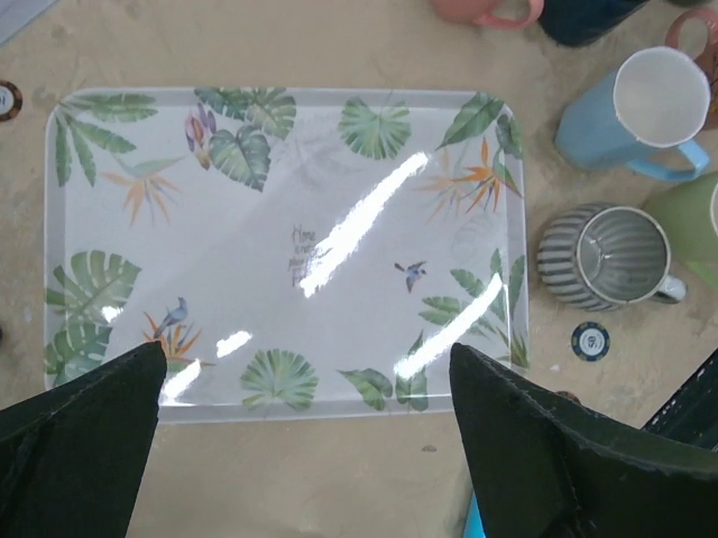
the arched handle seen at x=508, y=22 left/right of gripper:
right
L/R offset to the grey ribbed mug seen at x=604, y=254:
28.2 cm to the right
jaw tip to the pale blue mug seen at x=637, y=117 distance:
41.5 cm
